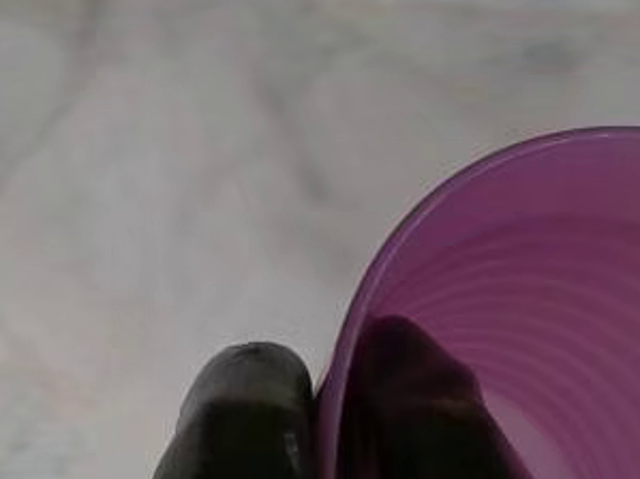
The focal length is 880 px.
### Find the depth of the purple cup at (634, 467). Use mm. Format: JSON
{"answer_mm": 135}

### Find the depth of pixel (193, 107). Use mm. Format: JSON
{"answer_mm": 805}

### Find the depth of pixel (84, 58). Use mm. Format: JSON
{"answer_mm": 820}

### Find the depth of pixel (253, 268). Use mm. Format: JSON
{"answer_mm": 765}

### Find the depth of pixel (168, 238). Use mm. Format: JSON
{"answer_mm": 781}

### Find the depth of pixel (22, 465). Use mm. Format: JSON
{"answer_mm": 741}

